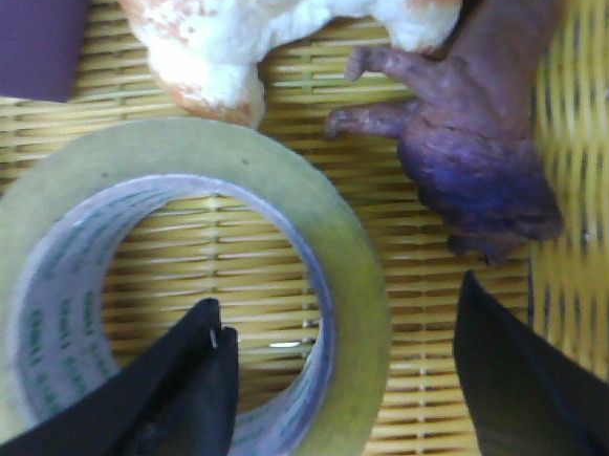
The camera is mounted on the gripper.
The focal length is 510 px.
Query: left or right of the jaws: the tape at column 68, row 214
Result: left
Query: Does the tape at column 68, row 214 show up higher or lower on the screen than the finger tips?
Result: higher
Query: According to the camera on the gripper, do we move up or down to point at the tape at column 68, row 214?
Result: up
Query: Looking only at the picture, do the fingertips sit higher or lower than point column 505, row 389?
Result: higher
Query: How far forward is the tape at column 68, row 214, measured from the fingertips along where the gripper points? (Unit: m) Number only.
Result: 0.022
